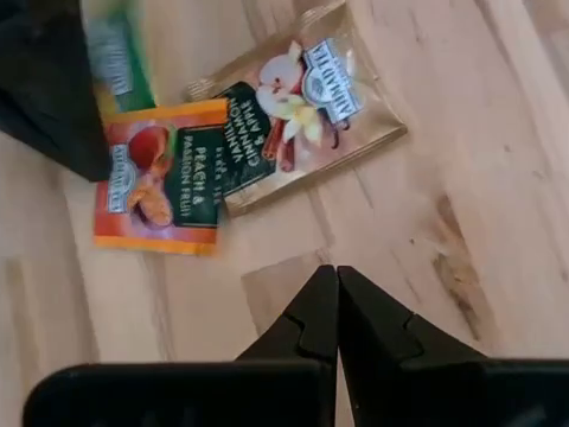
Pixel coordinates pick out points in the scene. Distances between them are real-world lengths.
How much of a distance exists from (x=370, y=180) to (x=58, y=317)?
174mm

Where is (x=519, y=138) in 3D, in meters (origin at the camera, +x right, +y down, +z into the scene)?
(0.077, -0.025, 0.121)

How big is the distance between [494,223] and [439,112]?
0.043 metres

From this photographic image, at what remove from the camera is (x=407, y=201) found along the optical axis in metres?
0.135

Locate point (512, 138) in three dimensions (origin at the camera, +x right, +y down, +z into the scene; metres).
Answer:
(0.075, -0.025, 0.122)

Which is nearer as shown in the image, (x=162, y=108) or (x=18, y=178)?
(x=162, y=108)

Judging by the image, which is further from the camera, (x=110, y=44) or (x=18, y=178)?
(x=18, y=178)

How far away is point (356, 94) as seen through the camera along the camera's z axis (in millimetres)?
140

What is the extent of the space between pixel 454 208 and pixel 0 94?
0.171 metres

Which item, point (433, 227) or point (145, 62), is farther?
point (145, 62)

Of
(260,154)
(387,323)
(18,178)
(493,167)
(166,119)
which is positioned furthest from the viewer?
(18,178)

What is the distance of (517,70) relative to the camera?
0.403 feet

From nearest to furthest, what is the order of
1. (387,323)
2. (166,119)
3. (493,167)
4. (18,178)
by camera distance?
(387,323) → (493,167) → (166,119) → (18,178)

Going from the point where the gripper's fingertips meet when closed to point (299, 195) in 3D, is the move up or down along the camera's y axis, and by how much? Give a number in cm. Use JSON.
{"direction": "up", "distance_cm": 2.6}

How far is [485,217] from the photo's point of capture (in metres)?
0.124

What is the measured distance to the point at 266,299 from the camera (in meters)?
0.155

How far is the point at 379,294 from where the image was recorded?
8.3 cm

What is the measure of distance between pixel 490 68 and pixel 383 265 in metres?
0.077

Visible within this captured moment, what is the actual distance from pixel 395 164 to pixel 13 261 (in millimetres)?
213

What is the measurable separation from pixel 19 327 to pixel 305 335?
215 mm

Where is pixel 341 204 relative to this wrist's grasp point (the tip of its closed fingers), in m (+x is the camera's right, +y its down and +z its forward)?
(0.006, -0.022, 0.036)

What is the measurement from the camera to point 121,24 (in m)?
0.194

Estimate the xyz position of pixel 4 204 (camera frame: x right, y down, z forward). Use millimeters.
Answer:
(-160, -5, 226)

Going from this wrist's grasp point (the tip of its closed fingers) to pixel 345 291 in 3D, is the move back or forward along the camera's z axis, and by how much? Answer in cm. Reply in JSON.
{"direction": "back", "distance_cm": 2.2}

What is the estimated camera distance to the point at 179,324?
0.564 ft

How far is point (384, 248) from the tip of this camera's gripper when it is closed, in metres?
0.036

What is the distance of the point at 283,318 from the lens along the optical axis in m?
0.073
